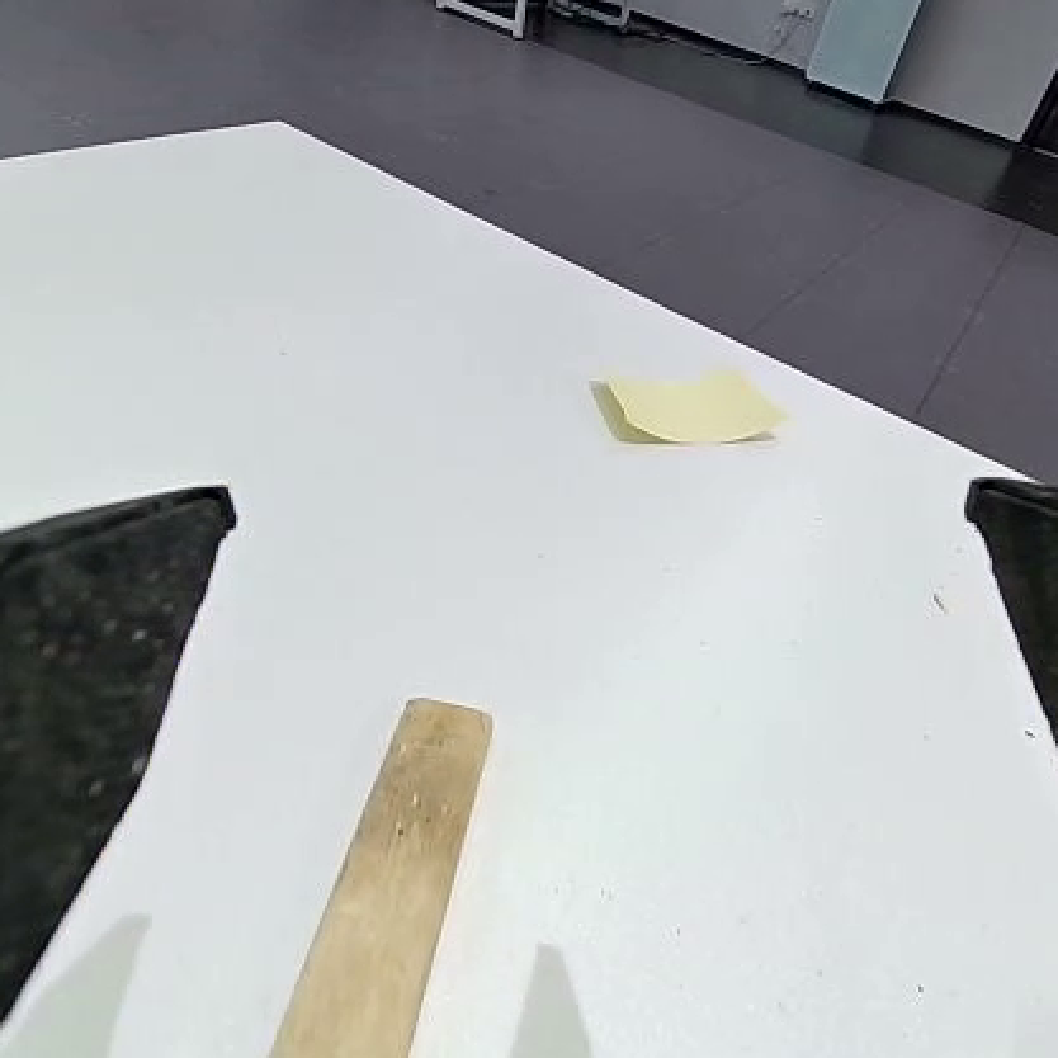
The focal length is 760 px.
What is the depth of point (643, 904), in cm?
18.8
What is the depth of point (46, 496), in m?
0.246
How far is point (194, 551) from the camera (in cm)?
8.9
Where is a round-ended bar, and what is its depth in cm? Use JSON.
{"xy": [386, 889], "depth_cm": 17.1}
